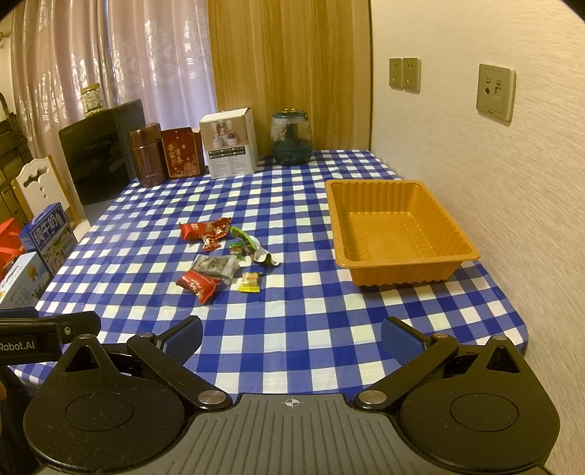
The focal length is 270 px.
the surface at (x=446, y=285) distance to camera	36.8 centimetres
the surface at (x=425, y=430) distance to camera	4.3 centimetres
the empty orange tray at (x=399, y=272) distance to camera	34.9 centimetres
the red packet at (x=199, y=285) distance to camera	37.8 centimetres
